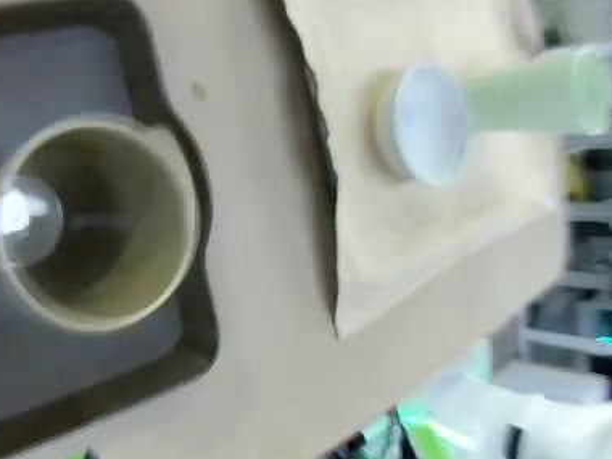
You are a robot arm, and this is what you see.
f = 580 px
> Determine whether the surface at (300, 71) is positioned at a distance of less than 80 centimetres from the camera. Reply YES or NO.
YES
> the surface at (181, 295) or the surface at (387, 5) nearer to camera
the surface at (181, 295)
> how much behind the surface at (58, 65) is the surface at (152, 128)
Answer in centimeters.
5.8 centimetres
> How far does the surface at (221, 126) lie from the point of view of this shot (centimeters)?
47.8 centimetres
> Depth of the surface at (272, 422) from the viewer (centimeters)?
54.7 centimetres
